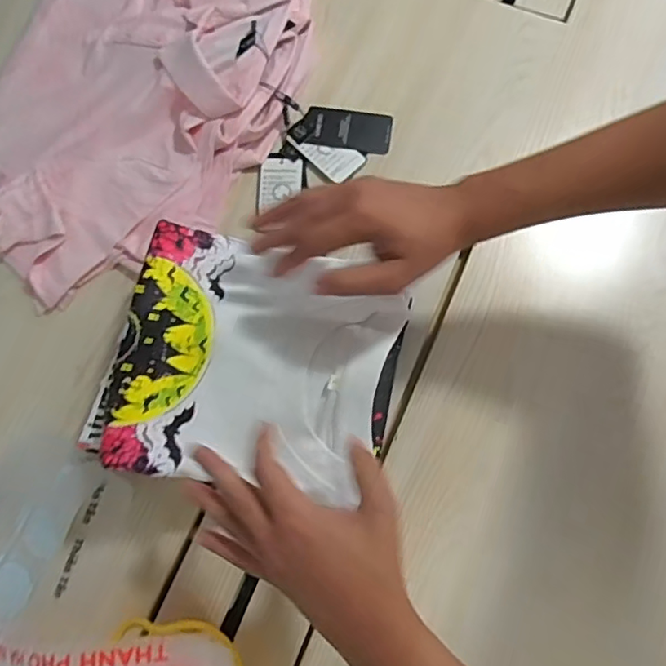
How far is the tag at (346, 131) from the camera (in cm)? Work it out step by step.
Edges: (292, 124), (391, 138)
Physical size ≈ 11.6 cm
Size in pixels = √((391 - 292)² + (138 - 124)²) = 100 px
Focal length ≈ 570 px
Distance = focal length · physical size / size in pixels = 570 · 11.6 / 100 = 66.1 cm
